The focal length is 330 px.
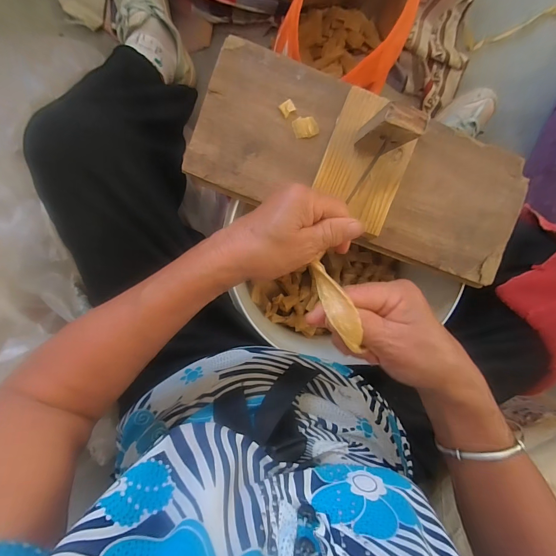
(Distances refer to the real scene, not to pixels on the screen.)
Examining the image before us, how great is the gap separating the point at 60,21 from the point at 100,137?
0.509 metres

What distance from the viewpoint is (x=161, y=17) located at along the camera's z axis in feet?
1.802

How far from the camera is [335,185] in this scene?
0.355 m

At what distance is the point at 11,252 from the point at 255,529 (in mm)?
356

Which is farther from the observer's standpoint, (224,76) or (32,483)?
(224,76)

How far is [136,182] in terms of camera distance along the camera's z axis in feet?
1.131

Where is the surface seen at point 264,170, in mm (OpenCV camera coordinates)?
(-15, -121, 372)

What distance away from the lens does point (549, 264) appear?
39.4 centimetres

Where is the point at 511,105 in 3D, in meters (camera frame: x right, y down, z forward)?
(0.503, -0.372, 0.710)

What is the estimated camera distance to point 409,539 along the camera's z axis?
205 millimetres

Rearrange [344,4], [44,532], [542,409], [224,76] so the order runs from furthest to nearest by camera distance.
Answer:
[344,4] → [542,409] → [224,76] → [44,532]

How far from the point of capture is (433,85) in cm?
67.5

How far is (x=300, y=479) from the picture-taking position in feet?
0.749

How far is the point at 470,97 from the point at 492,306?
0.459m

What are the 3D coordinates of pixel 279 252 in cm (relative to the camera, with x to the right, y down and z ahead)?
(0.1, -1.9, 24.6)

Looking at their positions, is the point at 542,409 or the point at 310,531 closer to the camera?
the point at 310,531

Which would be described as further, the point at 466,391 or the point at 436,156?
the point at 436,156

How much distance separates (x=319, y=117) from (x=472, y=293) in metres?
0.275

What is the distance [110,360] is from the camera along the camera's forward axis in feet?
0.821

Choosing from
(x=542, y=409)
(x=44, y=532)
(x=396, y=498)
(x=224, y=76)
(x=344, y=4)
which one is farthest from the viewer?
(x=344, y=4)

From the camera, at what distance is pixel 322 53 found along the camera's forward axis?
0.600 metres

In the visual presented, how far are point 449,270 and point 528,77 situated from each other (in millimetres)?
627

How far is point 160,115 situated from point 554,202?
66.2 centimetres
